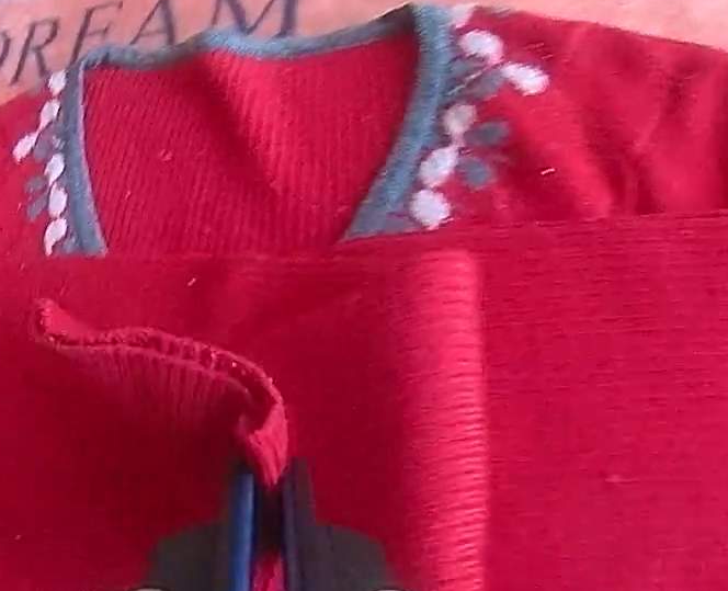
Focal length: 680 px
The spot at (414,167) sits 201 mm from the camera.
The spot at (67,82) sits 264 mm from the camera.
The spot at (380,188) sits 201 mm from the camera.
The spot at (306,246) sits 206 mm from the camera.
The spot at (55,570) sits 181 mm from the camera.
